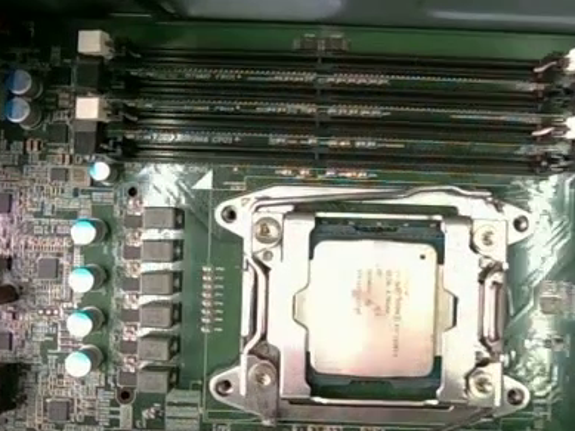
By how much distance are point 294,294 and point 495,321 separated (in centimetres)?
6.4

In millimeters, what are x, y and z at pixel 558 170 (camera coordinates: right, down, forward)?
(84, -14, 178)

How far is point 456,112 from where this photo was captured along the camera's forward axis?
186 mm

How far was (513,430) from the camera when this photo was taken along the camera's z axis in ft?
0.61

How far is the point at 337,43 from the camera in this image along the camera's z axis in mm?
189

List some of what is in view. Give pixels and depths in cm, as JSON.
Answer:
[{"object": "cpu", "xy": [370, 300], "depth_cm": 18.1}]

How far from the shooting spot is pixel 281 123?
0.19m

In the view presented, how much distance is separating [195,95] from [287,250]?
0.06 meters

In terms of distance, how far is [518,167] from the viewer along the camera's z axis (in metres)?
0.18

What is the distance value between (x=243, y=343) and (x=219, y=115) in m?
0.07

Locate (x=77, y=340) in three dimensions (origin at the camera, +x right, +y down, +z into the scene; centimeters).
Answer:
(-6.8, 4.0, 19.2)

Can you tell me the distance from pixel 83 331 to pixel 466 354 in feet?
0.39

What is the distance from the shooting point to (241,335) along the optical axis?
0.19 m

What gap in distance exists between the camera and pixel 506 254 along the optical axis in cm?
18.1

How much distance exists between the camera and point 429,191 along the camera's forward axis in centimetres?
18.6
